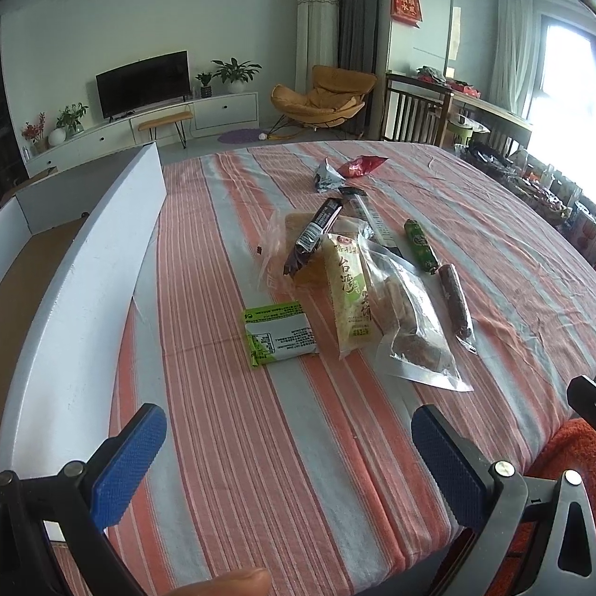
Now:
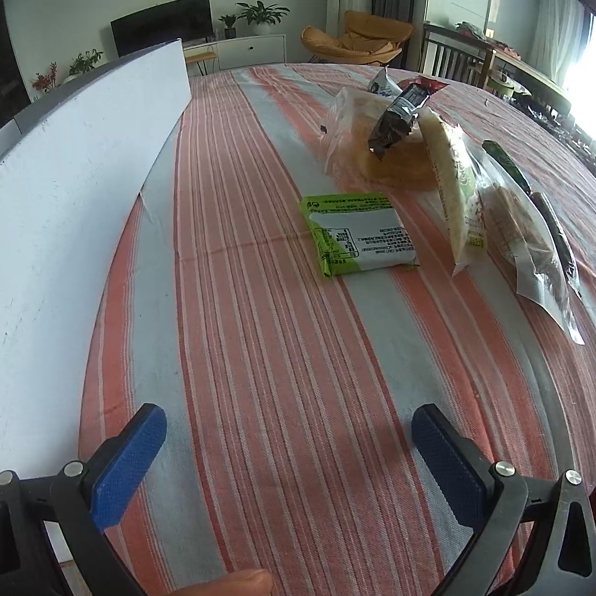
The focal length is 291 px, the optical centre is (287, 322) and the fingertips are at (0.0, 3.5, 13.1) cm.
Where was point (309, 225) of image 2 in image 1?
[245, 331]
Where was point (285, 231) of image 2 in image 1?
[232, 334]
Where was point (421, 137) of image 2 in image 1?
[323, 256]
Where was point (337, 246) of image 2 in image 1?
[261, 346]
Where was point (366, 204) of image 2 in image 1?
[284, 312]
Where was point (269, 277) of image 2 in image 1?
[221, 368]
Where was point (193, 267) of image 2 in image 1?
[174, 360]
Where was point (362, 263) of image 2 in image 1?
[278, 356]
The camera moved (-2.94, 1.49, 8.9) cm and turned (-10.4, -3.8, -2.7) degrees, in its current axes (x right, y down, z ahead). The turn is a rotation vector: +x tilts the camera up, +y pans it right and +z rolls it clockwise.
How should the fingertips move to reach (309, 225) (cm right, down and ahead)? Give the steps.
In image 1: (245, 331)
Lens distortion: too large to triangulate
Depth by eye ≈ 14.8 cm
Right of the camera ≈ 1.2 cm
Down from the camera ≈ -5.1 cm
From the fingertips = (right, down, depth) − fingertips = (1.2, -5.1, 14.8) − (0.0, 3.5, 13.1) = (1.2, -8.6, 1.7) cm
Between the fingers? no
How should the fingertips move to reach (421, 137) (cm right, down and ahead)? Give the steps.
In image 1: (323, 256)
Lens distortion: too large to triangulate
Depth by eye ≈ 14.8 cm
Right of the camera ≈ 8.9 cm
Down from the camera ≈ -12.2 cm
From the fingertips = (right, down, depth) − fingertips = (8.9, -12.2, 14.8) − (0.0, 3.5, 13.1) = (8.9, -15.7, 1.7) cm
Between the fingers? no
